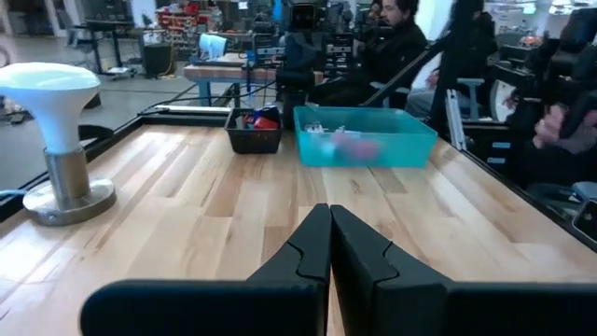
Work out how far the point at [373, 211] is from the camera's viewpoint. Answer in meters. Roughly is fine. 0.43 m
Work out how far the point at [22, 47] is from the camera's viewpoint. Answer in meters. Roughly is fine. 3.95 m
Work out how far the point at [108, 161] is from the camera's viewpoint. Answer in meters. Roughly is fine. 0.54 m
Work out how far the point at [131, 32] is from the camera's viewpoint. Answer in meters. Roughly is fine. 4.18 m
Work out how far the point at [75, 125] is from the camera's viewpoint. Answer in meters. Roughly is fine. 0.37 m
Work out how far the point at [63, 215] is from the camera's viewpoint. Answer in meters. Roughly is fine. 0.37 m
